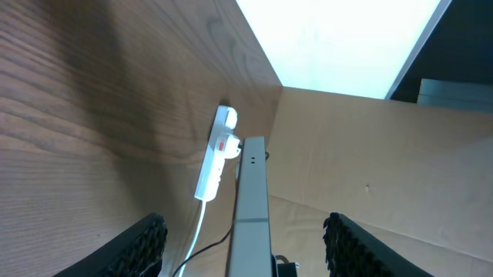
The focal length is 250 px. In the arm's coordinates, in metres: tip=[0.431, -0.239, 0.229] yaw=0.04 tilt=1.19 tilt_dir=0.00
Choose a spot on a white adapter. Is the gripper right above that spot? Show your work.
White adapter: at (223, 149)
Spot straight below the gripper: left of the image
Gap right in the image ~ 0.320 m
Gap up in the image ~ -0.183 m
Image right, in the arm's axes = (cos(yaw), sin(yaw)) = (cos(0.04), sin(0.04)) = (0.999, 0.040)
Image up, in the arm's axes = (-sin(yaw), cos(yaw)) = (-0.040, 0.999)
Move = gap right * image right + gap up * image up = 0.320 * (0.999, 0.040) + (-0.183) * (-0.040, 0.999) = (0.327, -0.170) m
New position = tip + move = (0.431, -0.239) + (0.327, -0.170) = (0.758, -0.409) m
Distance to move = sqrt(0.327**2 + (-0.170)**2) = 0.369 m
Lined up (within 0.02 m)? 0.369 >= 0.02, so no
